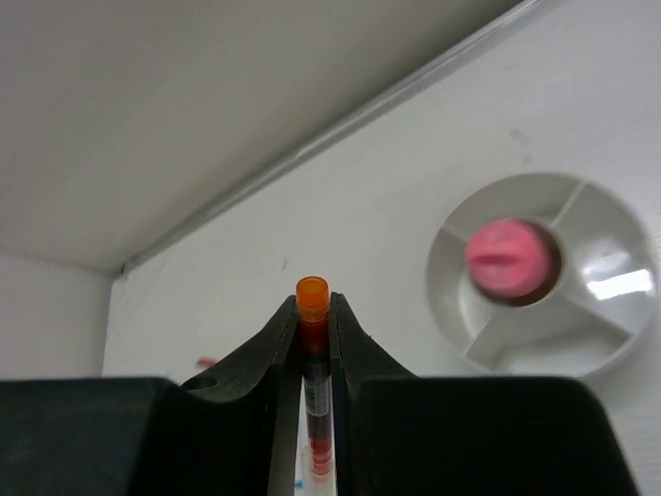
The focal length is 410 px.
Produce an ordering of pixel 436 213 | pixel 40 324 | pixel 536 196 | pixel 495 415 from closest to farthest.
1. pixel 495 415
2. pixel 536 196
3. pixel 436 213
4. pixel 40 324

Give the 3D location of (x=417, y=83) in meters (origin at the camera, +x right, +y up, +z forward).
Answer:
(0.107, 0.211, 0.512)

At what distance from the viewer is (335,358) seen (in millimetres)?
88

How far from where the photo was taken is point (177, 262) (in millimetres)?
740

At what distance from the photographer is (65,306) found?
2.736 ft

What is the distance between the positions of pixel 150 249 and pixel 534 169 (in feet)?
2.369

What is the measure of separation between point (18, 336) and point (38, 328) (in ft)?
0.120

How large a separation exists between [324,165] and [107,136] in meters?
0.309

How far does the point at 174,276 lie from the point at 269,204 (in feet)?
0.819

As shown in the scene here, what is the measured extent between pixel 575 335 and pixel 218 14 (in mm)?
472

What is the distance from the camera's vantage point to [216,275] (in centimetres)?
65.5

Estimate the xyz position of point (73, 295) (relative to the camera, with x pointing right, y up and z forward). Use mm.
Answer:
(-547, -93, 854)

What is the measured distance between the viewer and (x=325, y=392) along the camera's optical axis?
0.140 metres

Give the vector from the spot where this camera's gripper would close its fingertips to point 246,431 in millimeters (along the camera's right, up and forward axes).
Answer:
(-6, -4, -97)

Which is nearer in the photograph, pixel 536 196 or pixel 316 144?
pixel 536 196

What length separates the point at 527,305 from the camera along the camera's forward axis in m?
0.253

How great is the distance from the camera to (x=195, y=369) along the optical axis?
0.622 m

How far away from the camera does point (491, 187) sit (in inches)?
12.30

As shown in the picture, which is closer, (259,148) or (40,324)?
(259,148)

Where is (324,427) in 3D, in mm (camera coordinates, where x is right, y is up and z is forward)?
(-3, -67, 154)

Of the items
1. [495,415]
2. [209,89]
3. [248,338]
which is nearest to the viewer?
[495,415]

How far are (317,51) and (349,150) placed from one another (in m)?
0.128

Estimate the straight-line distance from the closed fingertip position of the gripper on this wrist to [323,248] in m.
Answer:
0.380

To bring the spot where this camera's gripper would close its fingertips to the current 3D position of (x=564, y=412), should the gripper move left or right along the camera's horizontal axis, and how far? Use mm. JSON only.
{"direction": "right", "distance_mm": 23}

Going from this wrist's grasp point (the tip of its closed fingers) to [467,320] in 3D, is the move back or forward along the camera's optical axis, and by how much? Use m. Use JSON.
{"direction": "forward", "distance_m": 0.177}

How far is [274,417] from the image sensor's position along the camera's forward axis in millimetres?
74

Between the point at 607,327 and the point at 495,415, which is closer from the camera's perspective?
the point at 495,415
